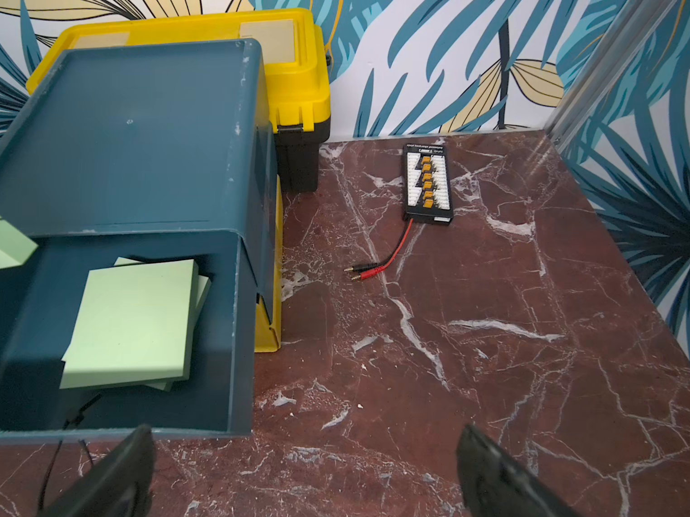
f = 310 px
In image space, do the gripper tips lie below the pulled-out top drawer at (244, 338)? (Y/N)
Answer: Y.
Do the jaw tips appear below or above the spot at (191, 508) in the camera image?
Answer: Above.
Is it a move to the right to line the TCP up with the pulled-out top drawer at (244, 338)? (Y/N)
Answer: N
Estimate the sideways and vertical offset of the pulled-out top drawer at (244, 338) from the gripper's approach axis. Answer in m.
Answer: Left by 0.035 metres, then down by 0.023 metres.
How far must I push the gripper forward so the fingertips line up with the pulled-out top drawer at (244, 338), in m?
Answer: Approx. 0.075 metres.
